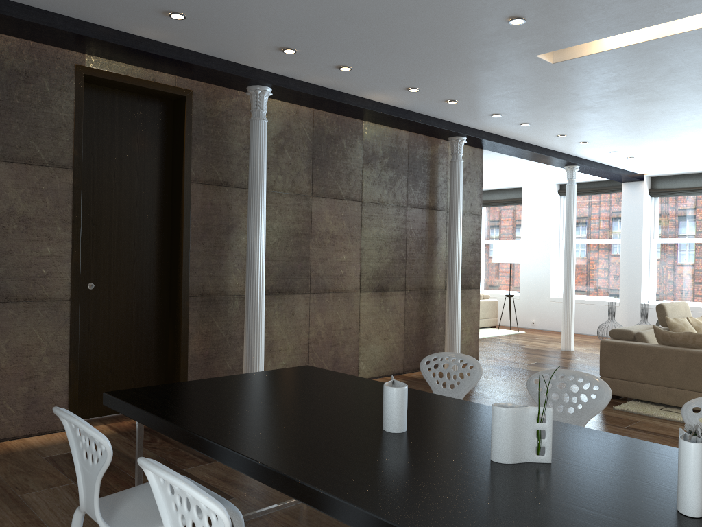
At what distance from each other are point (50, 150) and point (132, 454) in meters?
2.31

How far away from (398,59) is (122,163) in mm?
2473

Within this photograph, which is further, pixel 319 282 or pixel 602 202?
pixel 602 202

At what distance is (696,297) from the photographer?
10660 millimetres

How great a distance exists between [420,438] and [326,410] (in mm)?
511

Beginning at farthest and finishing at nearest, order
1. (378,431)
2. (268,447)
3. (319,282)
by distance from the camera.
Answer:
(319,282) > (378,431) > (268,447)

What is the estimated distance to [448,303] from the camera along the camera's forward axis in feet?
24.7

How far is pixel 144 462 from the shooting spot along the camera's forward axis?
156 cm

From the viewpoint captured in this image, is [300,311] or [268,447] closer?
[268,447]

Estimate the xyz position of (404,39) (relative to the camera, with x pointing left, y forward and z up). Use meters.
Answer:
(-0.39, 4.50, 1.66)

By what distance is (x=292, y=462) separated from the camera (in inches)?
73.8

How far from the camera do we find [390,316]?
711 cm

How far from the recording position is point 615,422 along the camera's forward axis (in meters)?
5.26

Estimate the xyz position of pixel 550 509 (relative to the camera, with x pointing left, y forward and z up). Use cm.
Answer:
(-51, 155, -63)

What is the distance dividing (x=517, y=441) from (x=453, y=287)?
5.63 m

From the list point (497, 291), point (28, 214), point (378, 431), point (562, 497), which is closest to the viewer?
point (562, 497)

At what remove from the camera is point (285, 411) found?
249 cm

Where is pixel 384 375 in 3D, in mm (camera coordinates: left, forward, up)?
(-386, 7059, -1301)

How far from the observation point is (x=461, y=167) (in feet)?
24.6

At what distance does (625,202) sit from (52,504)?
35.0ft

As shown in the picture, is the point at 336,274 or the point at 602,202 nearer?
the point at 336,274

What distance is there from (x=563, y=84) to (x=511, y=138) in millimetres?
2460

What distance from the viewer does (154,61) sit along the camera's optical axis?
4813 mm
